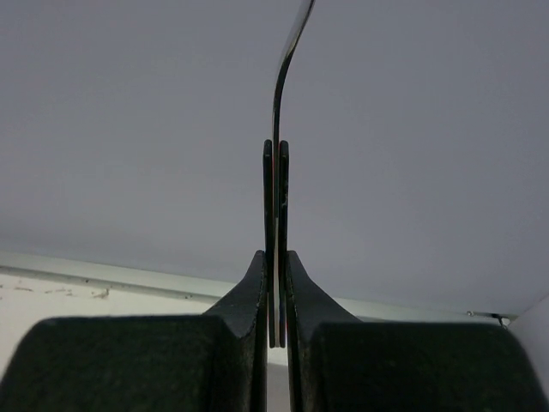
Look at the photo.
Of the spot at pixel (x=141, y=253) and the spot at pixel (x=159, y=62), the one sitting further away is the spot at pixel (x=141, y=253).
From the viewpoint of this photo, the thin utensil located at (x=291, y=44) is 210 mm away.
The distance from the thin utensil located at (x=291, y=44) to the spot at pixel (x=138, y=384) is 217 mm.
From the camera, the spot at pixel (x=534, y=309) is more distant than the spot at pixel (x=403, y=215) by 86 mm.
